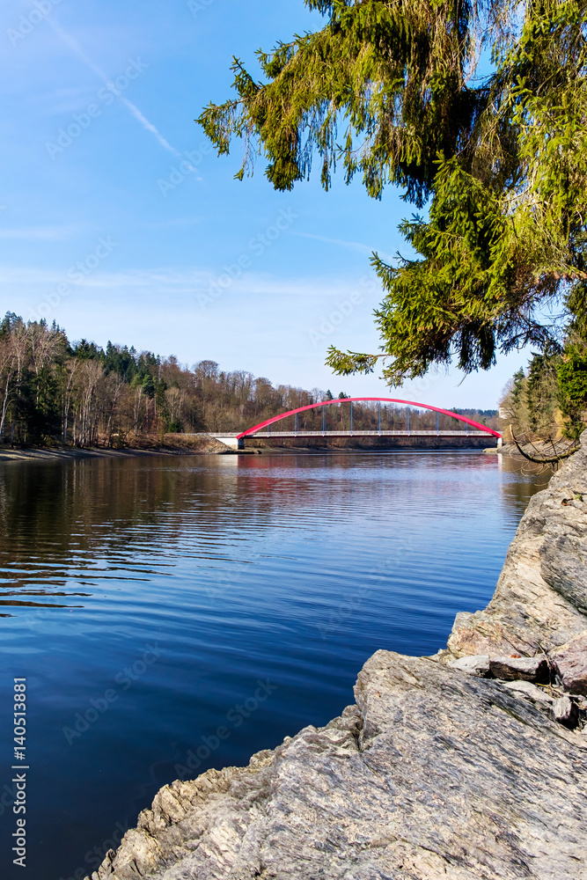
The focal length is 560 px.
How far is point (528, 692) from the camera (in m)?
3.34
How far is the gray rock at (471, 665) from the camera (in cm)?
393.0
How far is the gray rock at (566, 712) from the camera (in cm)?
304.5
